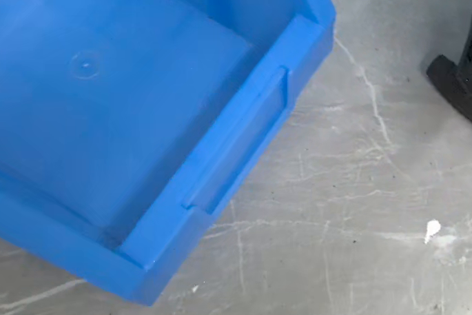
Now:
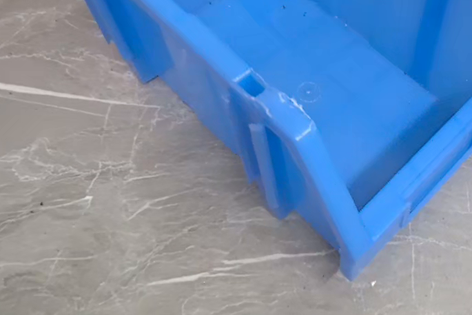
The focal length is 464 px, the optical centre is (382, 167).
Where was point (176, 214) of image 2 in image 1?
out of view
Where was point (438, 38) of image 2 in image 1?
out of view
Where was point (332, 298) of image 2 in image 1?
out of view
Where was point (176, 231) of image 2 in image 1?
out of view
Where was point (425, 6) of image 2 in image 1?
out of view
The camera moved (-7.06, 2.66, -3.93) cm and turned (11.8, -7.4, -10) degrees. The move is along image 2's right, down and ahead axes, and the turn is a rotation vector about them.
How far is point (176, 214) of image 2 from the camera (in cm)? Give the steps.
Same point in image 1: out of view, so can't triangulate
Depth by eye: about 27.4 cm
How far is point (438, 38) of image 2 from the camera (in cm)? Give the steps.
Same point in image 1: out of view, so can't triangulate
Depth by eye: about 29.3 cm
